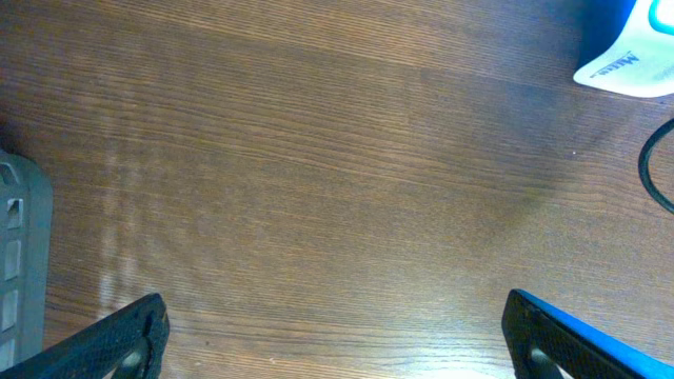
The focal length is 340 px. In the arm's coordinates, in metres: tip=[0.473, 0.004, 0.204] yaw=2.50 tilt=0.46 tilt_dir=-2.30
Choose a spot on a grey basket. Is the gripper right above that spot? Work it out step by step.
Grey basket: pixel (26, 204)
Going straight down, the gripper lands at: (326, 229)
Error right in the image ~ -0.233 m
Error up in the image ~ 0.021 m
Image right, in the arm's axes = (cos(yaw), sin(yaw)) = (cos(2.50), sin(2.50)) = (-0.801, 0.598)
Image up, in the arm's axes = (-sin(yaw), cos(yaw)) = (-0.598, -0.801)
Move = error right * image right + error up * image up = -0.233 * (-0.801, 0.598) + 0.021 * (-0.598, -0.801) = (0.174, -0.156) m
Goal = tip + move = (0.473, 0.004) + (0.174, -0.156) = (0.647, -0.152) m
Length of the move = sqrt(0.174**2 + (-0.156)**2) = 0.234 m
Lined up (within 0.02 m)? 0.234 >= 0.02, so no
